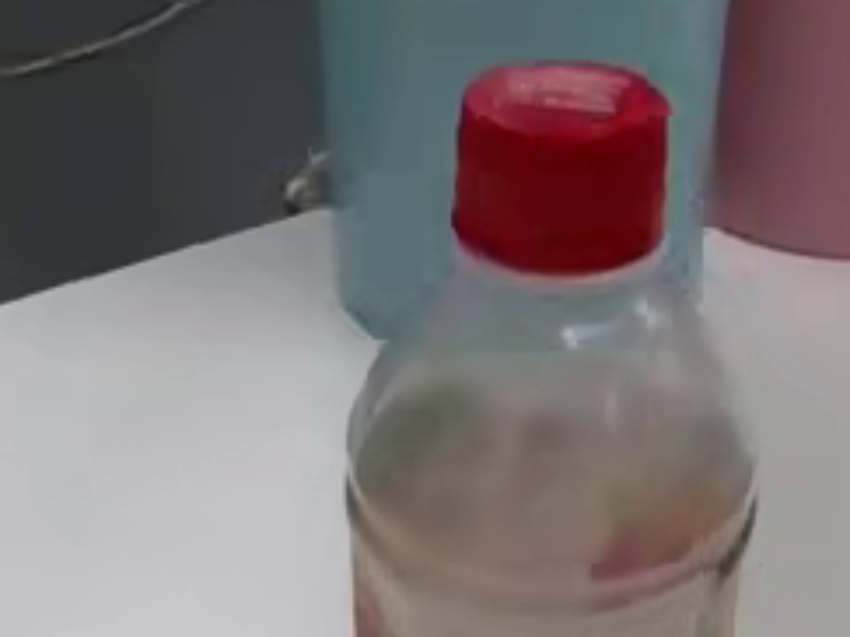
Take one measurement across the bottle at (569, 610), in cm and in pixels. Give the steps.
Real span ≈ 6.2 cm
Opposite edges: (355, 610), (736, 610)
Apparent span = 736 − 355 = 381 px
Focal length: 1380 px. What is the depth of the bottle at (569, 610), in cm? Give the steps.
Depth = focal length × real span ÷ apparent span = 1380 × 6.2 ÷ 381 = 22.5 cm
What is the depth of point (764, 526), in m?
0.425
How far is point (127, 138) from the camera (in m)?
3.005
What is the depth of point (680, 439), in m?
0.201
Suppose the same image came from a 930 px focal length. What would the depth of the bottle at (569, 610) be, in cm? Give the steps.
Depth = focal length × real span ÷ apparent span = 930 × 6.2 ÷ 381 = 15.1 cm
